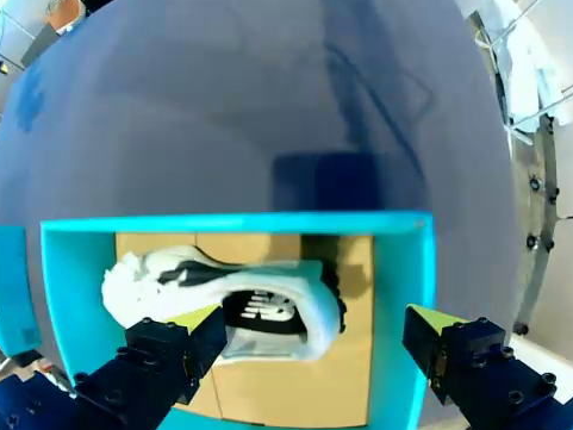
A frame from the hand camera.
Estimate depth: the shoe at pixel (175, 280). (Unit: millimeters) It's about 223 mm away.
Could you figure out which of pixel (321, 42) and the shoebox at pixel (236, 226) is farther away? Pixel (321, 42) is more distant.
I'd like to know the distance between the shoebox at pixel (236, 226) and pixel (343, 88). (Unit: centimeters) 24.4 cm
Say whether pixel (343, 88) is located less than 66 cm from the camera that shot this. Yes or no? Yes
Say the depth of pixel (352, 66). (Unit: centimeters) The camera is 29.5 cm from pixel (352, 66).
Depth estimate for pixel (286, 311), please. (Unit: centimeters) Somewhere near 23.5 cm.
